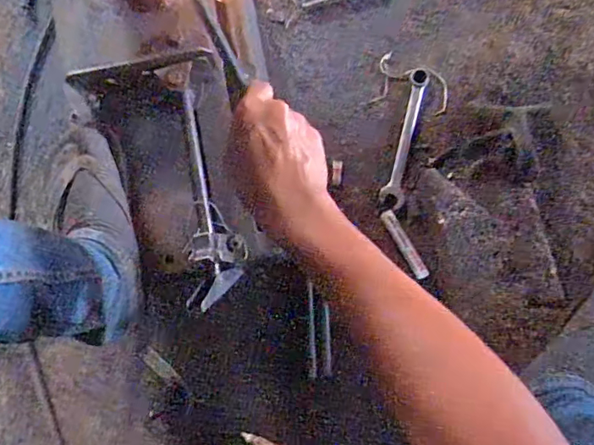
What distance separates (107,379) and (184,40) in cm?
45.6

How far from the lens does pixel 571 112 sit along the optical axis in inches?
28.17

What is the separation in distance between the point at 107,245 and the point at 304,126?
266 millimetres

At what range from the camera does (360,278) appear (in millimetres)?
384

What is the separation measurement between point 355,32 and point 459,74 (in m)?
0.157

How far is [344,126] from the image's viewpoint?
71.3 centimetres

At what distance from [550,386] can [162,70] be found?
542 millimetres

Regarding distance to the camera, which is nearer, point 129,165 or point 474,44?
point 129,165

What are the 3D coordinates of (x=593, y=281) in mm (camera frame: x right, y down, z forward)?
(363, 72, 625)

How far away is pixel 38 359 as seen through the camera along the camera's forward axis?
0.695 metres

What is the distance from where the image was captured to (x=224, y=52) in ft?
2.117

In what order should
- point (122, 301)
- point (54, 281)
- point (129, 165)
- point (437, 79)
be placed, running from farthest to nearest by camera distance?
1. point (437, 79)
2. point (129, 165)
3. point (122, 301)
4. point (54, 281)

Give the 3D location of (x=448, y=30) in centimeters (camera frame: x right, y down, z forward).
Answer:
(21.4, -27.2, 72.3)

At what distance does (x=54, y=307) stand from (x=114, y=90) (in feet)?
0.977

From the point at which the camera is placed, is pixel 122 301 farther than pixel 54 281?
Yes

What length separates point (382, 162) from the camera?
0.696 metres

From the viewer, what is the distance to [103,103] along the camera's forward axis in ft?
2.116

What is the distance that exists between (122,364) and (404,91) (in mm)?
535

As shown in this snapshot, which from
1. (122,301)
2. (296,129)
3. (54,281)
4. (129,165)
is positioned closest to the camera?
(296,129)

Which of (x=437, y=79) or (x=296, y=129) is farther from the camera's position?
(x=437, y=79)

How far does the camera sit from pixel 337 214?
0.389 metres

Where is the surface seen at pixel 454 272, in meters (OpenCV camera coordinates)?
(0.197, 0.063, 0.637)

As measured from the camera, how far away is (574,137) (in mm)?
709
